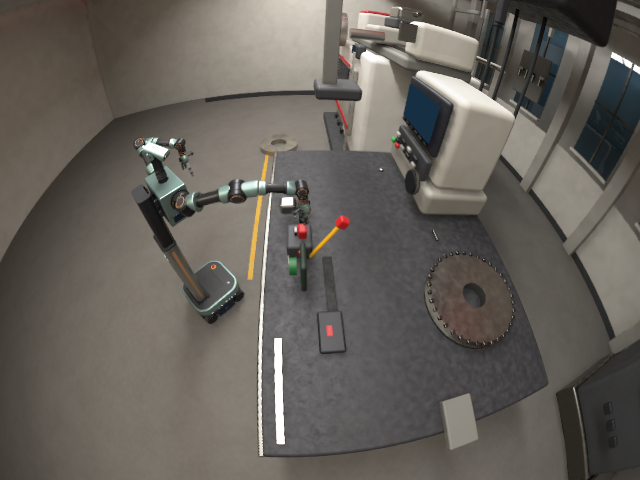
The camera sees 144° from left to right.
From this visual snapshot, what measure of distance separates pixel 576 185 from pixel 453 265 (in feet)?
11.932

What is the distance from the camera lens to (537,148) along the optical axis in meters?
3.341

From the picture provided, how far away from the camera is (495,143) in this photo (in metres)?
1.417

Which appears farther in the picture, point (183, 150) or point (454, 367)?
point (183, 150)

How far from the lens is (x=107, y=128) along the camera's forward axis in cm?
530.6

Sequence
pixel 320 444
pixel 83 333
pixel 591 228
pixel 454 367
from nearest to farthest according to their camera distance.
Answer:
pixel 320 444
pixel 454 367
pixel 83 333
pixel 591 228

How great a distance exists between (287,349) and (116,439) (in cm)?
200.9

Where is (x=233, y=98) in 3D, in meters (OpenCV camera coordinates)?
(-2.327, -3.807, 5.840)

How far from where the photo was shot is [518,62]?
373.3 cm

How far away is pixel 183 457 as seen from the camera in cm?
127.3

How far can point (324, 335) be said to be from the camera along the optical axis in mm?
1249

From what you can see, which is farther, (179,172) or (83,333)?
(179,172)

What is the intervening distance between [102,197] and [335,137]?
13.767 ft

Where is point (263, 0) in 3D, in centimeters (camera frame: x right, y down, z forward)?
(-139.4, -591.0, 417.9)

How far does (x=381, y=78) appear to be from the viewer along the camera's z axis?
7.653 ft

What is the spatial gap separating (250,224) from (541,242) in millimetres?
4287

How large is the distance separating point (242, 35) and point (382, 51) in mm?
4910

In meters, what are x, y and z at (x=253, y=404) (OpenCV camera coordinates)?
(-0.522, 1.292, 1.661)

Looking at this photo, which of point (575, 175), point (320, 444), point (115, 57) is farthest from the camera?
point (115, 57)

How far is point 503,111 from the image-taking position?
125.2cm

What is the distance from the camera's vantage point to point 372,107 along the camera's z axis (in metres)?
2.610

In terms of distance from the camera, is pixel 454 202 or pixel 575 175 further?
pixel 575 175

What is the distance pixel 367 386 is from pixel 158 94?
8.502m
